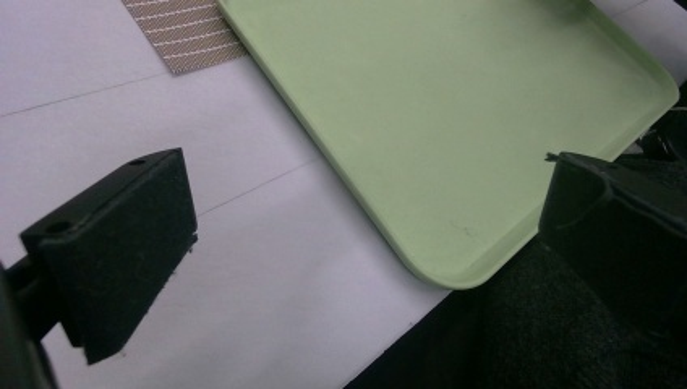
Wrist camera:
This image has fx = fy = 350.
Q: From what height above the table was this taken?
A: about 17.3 cm
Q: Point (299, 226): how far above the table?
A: about 0.0 cm
